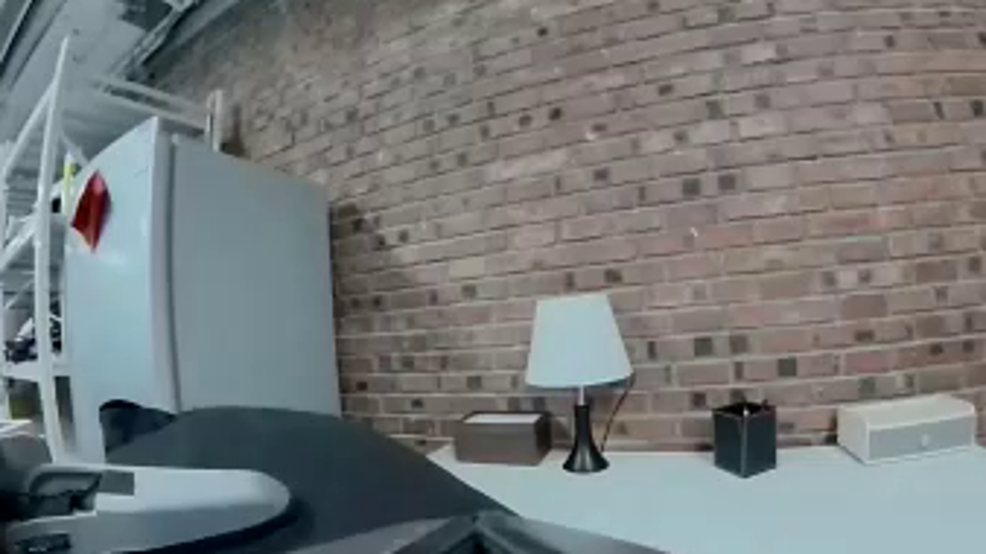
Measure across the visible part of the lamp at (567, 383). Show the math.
Actual size: about 15.7 cm
Edges: (529, 383), (611, 383)
Size in pixels = 611 - 529 = 82 px
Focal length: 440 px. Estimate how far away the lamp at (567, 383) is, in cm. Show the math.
Distance from the camera = focal length * actual size / size in pixels = 440 * 15.7 / 82 = 84.2 cm
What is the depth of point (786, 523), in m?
0.52
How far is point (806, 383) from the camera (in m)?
0.81
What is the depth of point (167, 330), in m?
0.78
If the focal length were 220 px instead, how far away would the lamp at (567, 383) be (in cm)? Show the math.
Distance from the camera = focal length * actual size / size in pixels = 220 * 15.7 / 82 = 42.1 cm
